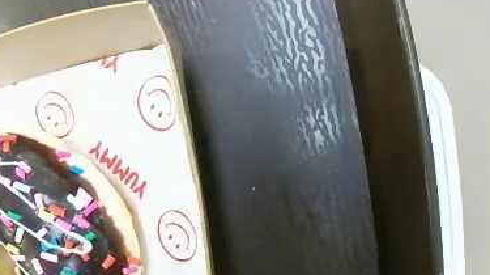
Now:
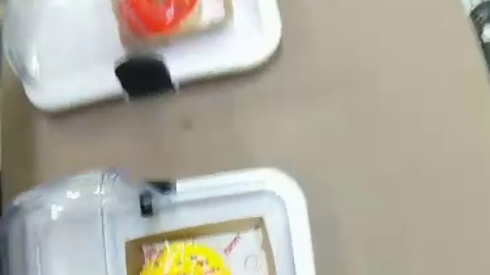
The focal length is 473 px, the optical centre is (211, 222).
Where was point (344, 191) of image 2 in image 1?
[487, 88]
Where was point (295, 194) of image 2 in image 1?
[438, 94]
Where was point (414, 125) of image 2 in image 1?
out of view
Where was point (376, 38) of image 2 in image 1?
out of view
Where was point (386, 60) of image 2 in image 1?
out of view
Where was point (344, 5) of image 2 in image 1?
out of view
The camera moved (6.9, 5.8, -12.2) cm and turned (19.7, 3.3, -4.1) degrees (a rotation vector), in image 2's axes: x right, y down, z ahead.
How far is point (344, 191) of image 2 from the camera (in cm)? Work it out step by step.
Same point in image 1: (487, 88)
Lens distortion: too large to triangulate
Depth ~ 47.7 cm
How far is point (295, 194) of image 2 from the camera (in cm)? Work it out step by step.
Same point in image 1: (438, 94)
Lens distortion: too large to triangulate
Depth ~ 45.7 cm
